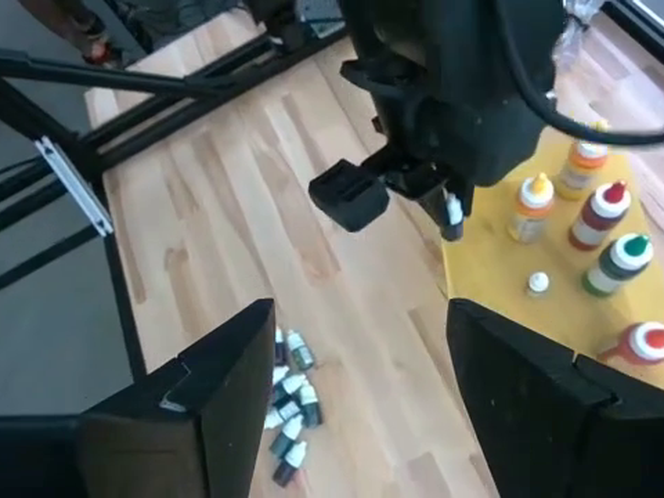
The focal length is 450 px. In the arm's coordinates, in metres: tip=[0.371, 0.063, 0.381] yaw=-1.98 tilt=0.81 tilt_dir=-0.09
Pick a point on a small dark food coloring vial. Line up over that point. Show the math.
Small dark food coloring vial: pixel (285, 437)
Going straight down, the gripper lands at: (462, 407)
Error right in the image ~ -0.179 m
Error up in the image ~ -0.029 m
Image right, in the arm's axes = (cos(yaw), sin(yaw)) = (cos(-1.98), sin(-1.98)) = (-0.398, -0.917)
Image up, in the arm's axes = (-sin(yaw), cos(yaw)) = (0.917, -0.398)
Move = error right * image right + error up * image up = -0.179 * (-0.398, -0.917) + (-0.029) * (0.917, -0.398) = (0.045, 0.176) m
Goal = tip + move = (0.371, 0.063) + (0.045, 0.176) = (0.416, 0.239) m
Distance to move = sqrt(0.045**2 + 0.176**2) = 0.182 m
Lined up already (within 0.02 m)? 0.182 >= 0.02, so no
